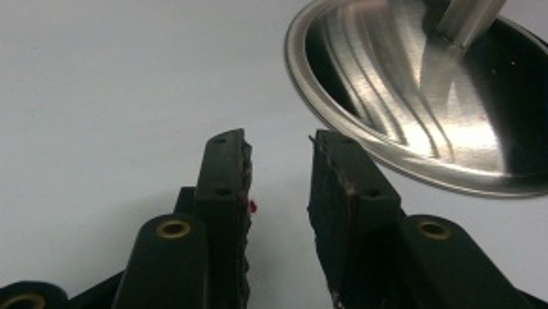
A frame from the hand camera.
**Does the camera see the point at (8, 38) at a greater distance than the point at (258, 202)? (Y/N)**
Y.

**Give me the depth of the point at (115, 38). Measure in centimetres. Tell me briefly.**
18.2 cm from the camera.

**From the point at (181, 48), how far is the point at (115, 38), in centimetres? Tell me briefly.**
Close to 3.1 cm.

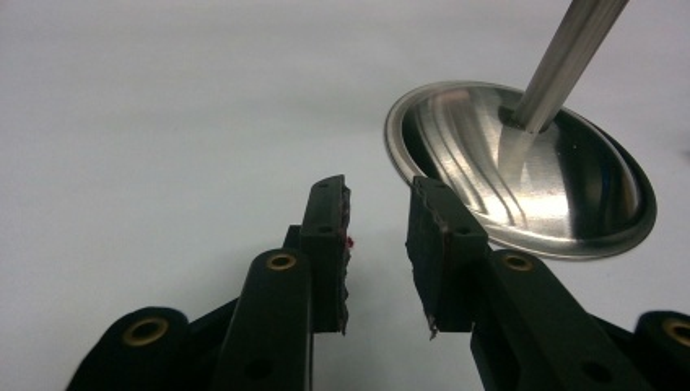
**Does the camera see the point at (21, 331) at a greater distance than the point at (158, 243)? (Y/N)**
N.

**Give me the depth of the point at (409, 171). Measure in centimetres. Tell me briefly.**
17.5 cm from the camera.

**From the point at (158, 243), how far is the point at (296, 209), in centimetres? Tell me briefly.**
Close to 5.6 cm.

